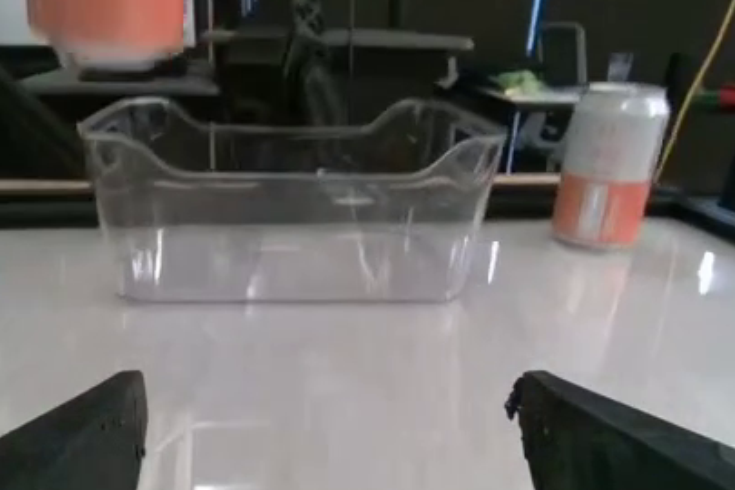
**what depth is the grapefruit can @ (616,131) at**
The grapefruit can @ (616,131) sits about 429 millimeters away.

